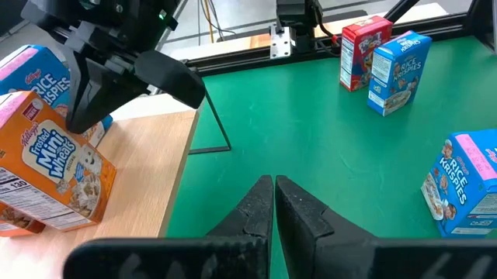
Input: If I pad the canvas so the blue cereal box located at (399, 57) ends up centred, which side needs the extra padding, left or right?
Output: right
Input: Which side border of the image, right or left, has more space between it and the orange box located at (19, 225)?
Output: right
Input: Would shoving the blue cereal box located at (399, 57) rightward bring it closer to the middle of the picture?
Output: no
